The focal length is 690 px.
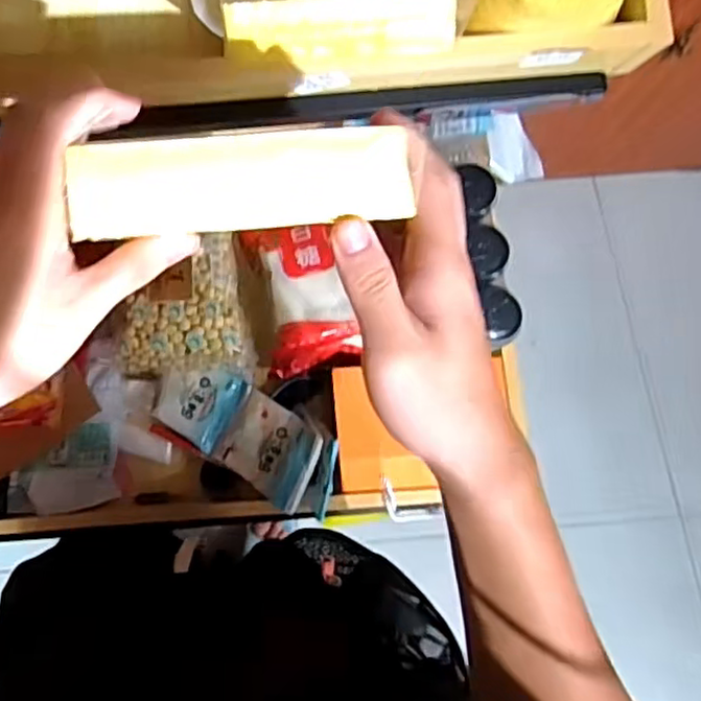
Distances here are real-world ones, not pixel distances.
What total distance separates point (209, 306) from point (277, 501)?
0.745ft

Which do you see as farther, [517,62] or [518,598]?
[517,62]

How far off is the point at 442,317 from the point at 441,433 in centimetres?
4.8

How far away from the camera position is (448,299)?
0.30 metres

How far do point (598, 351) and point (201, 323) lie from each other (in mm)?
968

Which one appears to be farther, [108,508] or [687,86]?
[687,86]

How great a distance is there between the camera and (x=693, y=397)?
1459mm

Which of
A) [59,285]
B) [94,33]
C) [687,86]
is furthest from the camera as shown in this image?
[687,86]

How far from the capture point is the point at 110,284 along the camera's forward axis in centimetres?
28.3

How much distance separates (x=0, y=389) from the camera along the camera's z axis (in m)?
0.27

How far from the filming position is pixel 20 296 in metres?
0.26

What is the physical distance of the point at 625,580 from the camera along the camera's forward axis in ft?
4.86

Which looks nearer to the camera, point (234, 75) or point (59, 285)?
point (59, 285)

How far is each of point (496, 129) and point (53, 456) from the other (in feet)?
2.04

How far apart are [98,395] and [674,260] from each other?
1134 mm

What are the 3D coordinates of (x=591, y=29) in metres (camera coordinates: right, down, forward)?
(0.158, -0.212, 0.455)

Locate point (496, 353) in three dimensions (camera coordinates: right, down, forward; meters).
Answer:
(0.157, -0.001, 0.801)

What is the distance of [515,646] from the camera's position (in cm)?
34.7

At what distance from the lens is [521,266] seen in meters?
1.53

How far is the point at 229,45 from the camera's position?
0.41 meters

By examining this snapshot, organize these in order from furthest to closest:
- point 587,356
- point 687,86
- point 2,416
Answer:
1. point 587,356
2. point 687,86
3. point 2,416

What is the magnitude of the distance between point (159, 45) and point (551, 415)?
4.183 feet

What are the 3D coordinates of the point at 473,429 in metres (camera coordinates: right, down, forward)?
(0.050, 0.032, 0.308)
